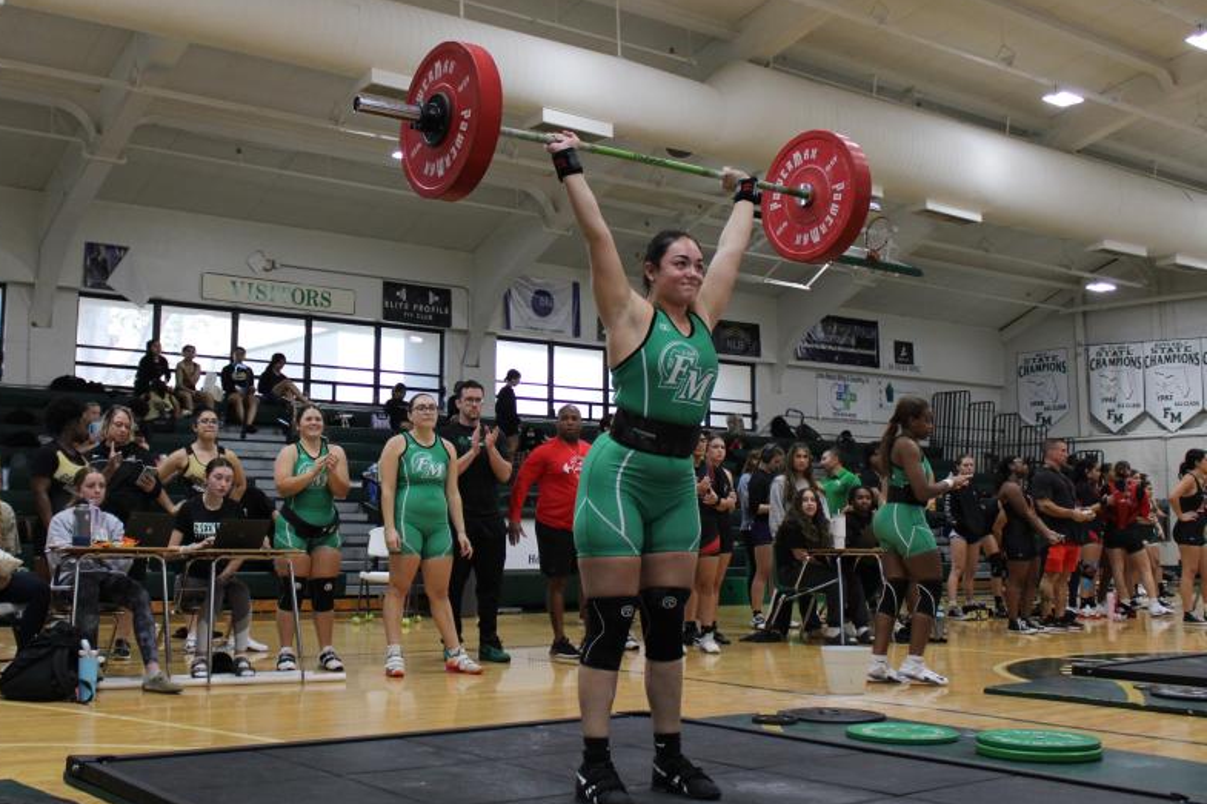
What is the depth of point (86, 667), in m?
5.078
